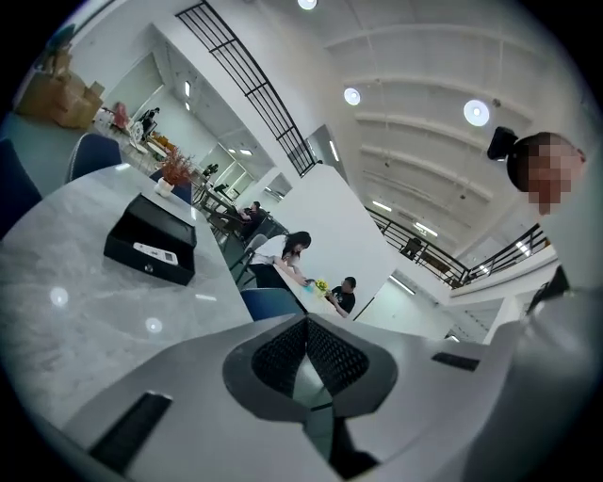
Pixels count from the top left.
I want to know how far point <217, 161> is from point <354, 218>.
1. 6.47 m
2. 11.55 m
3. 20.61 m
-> 1.
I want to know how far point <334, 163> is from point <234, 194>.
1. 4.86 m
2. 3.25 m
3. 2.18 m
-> 1.
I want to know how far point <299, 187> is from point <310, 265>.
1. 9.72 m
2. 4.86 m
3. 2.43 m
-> 3.
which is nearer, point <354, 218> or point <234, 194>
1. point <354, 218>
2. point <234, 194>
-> 1.
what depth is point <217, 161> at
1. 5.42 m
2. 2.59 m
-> 1.
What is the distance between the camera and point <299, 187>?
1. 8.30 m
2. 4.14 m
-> 2.
